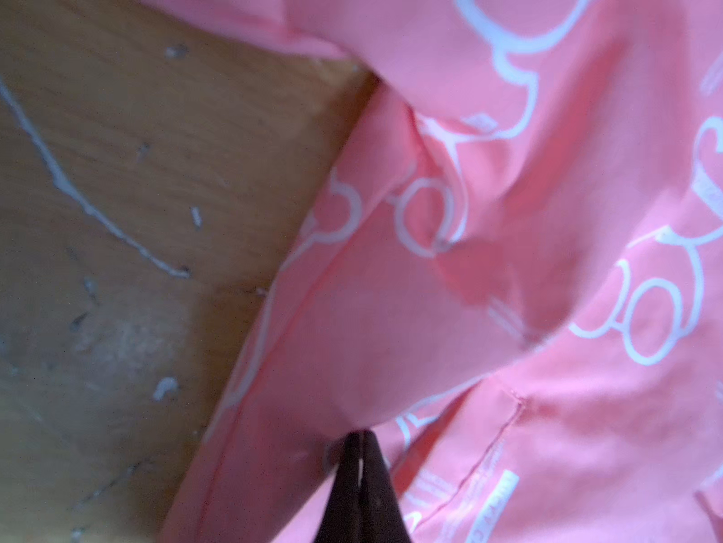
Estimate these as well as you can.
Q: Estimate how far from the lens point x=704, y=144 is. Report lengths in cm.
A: About 10.0 centimeters.
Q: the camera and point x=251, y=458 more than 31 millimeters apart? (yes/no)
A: Yes.
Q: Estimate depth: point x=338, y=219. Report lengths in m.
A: The depth is 0.076 meters.
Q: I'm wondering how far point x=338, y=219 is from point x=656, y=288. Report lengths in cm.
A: Looks like 11.5 centimeters.
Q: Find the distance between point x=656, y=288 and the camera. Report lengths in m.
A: Maybe 0.110 meters.
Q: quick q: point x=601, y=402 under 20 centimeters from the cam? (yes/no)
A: Yes.
